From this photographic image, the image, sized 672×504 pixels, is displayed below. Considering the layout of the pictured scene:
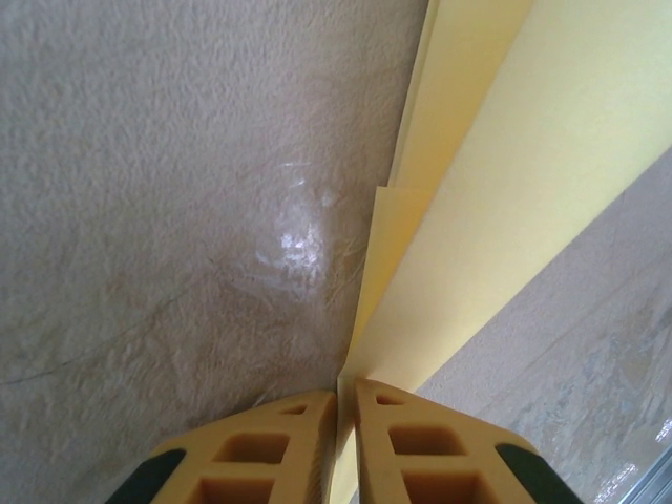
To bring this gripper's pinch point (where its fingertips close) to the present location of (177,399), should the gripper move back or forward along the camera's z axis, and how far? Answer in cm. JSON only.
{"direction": "back", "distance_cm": 2.1}

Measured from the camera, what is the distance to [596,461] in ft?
0.583

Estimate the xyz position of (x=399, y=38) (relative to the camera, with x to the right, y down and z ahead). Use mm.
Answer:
(12, -36, 70)

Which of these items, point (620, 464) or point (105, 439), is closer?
point (105, 439)

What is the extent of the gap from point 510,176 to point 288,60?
5.6 cm

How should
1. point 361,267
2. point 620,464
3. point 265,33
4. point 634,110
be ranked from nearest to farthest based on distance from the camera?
1. point 265,33
2. point 361,267
3. point 634,110
4. point 620,464

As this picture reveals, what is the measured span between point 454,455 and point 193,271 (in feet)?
0.174

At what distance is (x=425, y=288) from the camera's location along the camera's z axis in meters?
0.089

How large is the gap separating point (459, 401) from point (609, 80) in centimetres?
9.0

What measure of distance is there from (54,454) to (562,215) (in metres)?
0.119

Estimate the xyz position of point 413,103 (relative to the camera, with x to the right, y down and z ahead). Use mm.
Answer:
(15, -27, 75)

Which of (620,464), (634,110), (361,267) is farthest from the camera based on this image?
(620,464)

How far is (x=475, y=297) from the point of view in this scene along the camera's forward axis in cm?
9.8

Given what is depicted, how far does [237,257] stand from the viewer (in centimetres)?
7.0

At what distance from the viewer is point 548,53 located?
8.5cm

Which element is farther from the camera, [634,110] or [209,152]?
[634,110]

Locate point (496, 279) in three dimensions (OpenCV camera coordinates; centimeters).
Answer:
(4.0, 0.7, 10.0)

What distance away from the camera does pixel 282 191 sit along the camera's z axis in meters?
0.070

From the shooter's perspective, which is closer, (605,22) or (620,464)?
(605,22)

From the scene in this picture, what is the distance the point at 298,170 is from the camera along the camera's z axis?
0.070 meters

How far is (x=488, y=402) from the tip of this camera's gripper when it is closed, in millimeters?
55

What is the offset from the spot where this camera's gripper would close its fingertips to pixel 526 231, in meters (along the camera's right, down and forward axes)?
(0.047, -0.039, 0.006)

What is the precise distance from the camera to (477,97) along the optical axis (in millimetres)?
80

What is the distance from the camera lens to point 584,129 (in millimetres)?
97

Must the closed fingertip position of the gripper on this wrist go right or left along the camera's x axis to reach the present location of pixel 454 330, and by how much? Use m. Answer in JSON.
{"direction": "right", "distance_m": 0.029}

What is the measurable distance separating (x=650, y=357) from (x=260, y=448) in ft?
0.569
